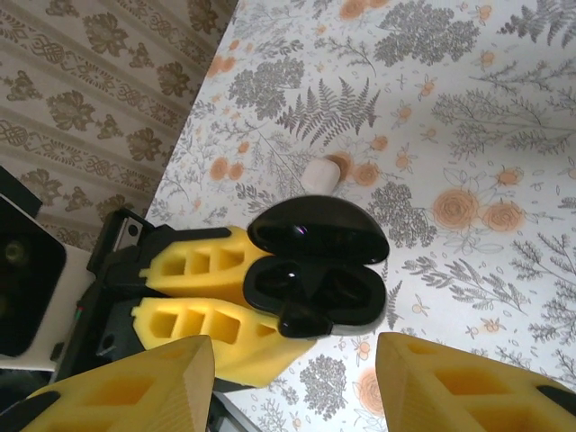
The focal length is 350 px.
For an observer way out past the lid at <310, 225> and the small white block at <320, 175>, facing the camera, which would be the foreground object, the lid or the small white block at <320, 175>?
the small white block
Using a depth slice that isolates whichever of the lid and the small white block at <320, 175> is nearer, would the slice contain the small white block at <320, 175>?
no
